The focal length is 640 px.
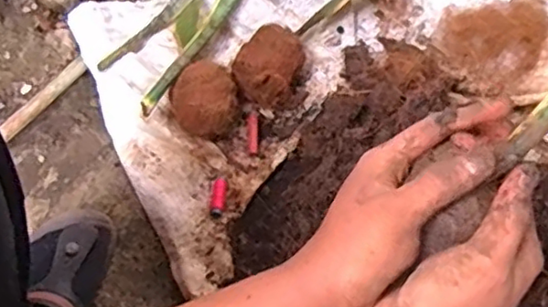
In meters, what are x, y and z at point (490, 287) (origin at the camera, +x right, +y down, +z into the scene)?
(0.117, 0.072, 0.352)

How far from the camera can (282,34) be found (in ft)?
2.727

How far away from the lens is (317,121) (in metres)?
0.830

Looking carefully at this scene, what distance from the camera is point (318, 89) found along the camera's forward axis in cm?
85.6

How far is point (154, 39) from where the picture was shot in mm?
851

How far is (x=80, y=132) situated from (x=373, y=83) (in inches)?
15.53

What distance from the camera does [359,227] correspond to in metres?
0.370

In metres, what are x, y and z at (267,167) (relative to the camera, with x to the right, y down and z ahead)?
(-0.009, 0.017, 0.813)

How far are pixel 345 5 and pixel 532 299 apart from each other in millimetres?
456

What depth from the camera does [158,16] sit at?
86.3cm

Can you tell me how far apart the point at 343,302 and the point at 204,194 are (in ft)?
1.434

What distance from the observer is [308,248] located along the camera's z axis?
0.400 meters

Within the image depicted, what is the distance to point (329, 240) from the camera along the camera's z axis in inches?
15.20

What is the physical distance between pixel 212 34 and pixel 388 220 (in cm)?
54.2

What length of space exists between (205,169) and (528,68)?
0.464 metres

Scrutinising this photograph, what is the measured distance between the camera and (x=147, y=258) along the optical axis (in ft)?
2.552

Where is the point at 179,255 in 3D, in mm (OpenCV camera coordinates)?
(-114, 122, 766)
